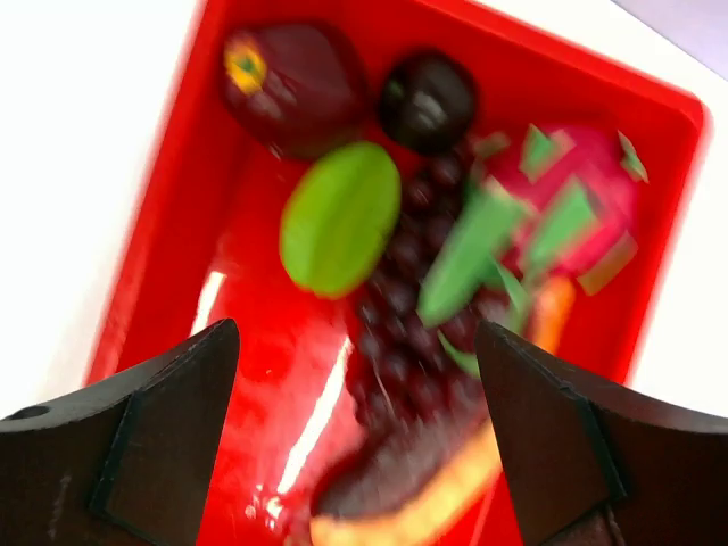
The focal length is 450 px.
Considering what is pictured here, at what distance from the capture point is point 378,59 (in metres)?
0.269

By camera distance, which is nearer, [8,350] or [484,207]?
[484,207]

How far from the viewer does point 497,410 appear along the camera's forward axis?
0.129 metres

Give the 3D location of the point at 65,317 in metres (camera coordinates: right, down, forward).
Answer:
(-0.196, 0.027, 0.287)

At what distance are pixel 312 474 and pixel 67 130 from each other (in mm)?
281

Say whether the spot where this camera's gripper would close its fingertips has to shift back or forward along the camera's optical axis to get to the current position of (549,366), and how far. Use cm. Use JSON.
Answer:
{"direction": "back", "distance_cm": 4.6}

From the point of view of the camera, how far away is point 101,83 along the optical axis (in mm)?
283

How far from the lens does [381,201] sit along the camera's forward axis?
25.7 centimetres

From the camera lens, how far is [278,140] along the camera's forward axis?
0.754 feet

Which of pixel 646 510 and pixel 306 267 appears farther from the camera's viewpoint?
pixel 306 267

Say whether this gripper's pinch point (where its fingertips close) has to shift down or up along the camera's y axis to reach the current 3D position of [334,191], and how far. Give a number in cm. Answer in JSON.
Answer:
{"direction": "up", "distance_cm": 6.7}

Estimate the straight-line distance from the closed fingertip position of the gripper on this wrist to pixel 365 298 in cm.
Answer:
11.8

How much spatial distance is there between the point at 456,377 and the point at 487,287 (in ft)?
0.191

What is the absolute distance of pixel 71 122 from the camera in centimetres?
28.2

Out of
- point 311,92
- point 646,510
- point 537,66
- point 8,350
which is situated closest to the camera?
point 646,510

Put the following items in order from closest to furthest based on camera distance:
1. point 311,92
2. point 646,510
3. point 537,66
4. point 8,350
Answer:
1. point 646,510
2. point 311,92
3. point 537,66
4. point 8,350

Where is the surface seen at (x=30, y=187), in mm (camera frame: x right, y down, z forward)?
(-215, -58, 280)

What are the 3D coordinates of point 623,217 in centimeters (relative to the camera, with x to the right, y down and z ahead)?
(13.8, -3.2, 23.5)

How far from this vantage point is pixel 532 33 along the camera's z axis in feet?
0.780

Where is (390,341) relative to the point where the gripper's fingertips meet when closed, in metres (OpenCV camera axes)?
(0.017, 0.019, 0.112)

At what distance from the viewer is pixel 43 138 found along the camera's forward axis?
11.03 inches

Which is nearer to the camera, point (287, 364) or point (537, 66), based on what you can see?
point (537, 66)

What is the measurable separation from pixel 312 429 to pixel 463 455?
10.5 cm

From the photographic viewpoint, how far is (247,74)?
8.25 inches

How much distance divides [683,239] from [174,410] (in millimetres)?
388

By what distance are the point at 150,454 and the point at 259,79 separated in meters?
0.178

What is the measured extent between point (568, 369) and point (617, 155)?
189 mm
